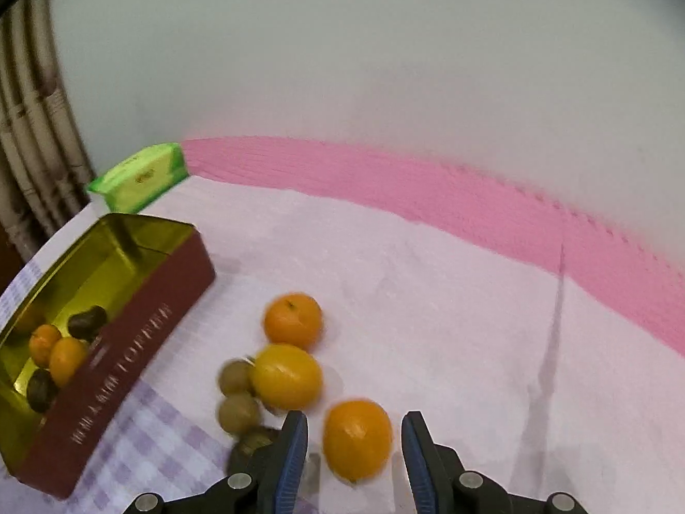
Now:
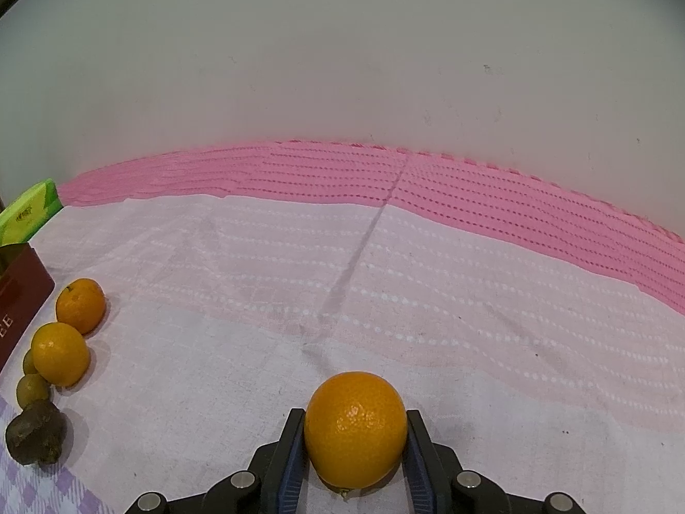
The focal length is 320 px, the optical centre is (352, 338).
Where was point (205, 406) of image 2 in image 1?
[461, 448]
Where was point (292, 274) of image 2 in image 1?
[509, 334]
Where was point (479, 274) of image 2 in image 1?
[624, 356]
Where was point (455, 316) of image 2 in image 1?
[613, 391]
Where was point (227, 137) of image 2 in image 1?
[385, 144]
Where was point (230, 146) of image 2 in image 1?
[390, 155]
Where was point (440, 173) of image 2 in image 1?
[590, 242]
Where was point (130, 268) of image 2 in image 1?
[330, 282]
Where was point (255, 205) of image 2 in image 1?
[450, 243]
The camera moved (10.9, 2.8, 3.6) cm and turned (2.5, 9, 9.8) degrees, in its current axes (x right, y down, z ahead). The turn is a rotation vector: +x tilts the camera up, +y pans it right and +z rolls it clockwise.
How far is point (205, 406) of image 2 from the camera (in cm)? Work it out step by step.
In image 1: (461, 448)
Lens distortion: too large to triangulate
Depth ≈ 12.9 cm
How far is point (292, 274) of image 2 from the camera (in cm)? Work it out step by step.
In image 1: (509, 334)
Lens distortion: too large to triangulate
Depth ≈ 18.0 cm
